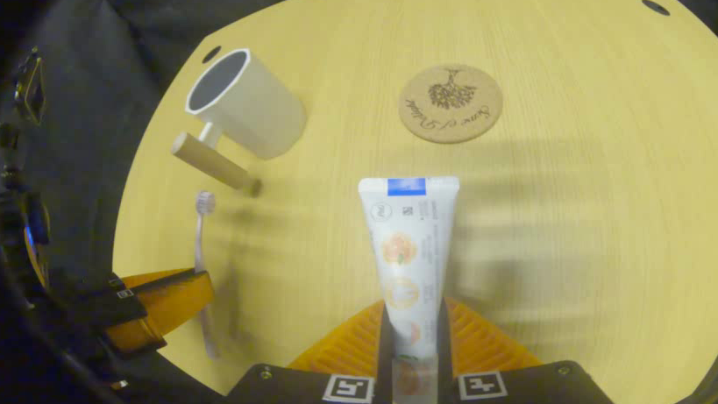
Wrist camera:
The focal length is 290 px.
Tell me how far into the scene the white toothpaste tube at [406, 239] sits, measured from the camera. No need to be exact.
roughly 10 cm
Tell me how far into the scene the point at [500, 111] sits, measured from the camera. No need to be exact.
roughly 20 cm
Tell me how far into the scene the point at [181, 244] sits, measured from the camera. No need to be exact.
roughly 30 cm
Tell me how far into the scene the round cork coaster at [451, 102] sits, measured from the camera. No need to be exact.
roughly 22 cm
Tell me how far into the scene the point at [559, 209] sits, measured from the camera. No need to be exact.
roughly 16 cm
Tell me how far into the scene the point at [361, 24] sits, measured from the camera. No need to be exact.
roughly 32 cm
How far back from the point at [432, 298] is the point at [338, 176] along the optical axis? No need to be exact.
roughly 12 cm
